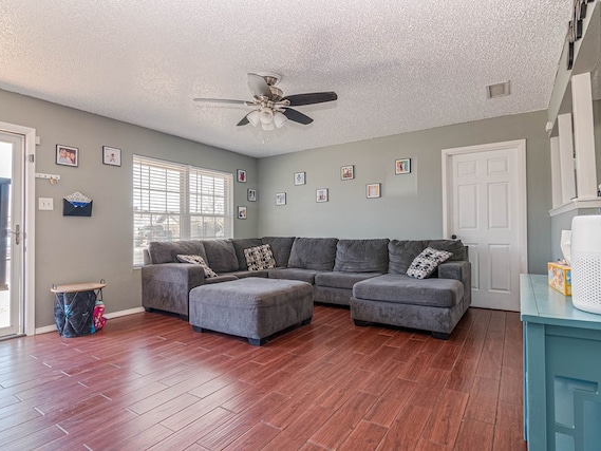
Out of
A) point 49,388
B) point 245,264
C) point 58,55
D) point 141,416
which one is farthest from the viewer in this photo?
point 245,264

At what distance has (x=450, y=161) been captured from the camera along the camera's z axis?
4.55 metres

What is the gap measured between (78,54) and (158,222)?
247 centimetres

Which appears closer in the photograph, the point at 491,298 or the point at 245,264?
the point at 491,298

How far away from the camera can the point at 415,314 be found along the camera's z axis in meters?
3.24

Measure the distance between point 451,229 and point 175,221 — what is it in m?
3.97

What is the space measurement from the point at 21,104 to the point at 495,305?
19.4 ft

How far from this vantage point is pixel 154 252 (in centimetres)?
420

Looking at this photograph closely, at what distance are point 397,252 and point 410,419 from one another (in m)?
2.80

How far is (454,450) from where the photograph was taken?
154 centimetres

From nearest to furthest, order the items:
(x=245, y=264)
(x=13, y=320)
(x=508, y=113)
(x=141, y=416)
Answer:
(x=141, y=416)
(x=13, y=320)
(x=508, y=113)
(x=245, y=264)

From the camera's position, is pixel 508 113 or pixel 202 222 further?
pixel 202 222

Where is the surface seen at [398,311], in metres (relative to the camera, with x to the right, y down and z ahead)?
(0.99, 0.87, 3.32)

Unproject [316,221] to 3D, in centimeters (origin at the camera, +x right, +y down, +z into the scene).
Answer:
(27, -7, 569)

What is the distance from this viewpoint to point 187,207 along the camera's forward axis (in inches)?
201

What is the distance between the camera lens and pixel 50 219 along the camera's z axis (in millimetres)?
3534

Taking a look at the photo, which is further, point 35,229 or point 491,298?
point 491,298

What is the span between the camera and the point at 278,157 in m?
6.14

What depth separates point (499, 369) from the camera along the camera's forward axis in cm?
244

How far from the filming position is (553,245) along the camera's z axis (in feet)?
12.0

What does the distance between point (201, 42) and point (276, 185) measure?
12.4ft

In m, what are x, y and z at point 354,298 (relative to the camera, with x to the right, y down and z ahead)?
(0.59, 0.80, 3.61)

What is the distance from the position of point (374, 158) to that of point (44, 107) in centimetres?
422
